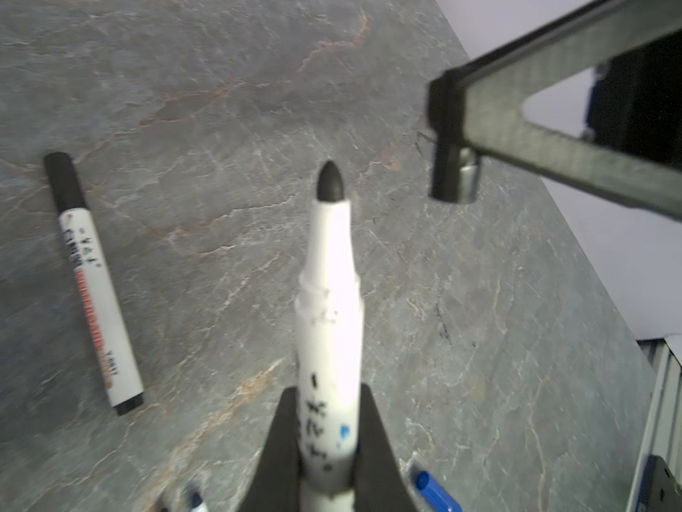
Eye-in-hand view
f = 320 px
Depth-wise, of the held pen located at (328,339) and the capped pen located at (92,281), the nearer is the held pen.
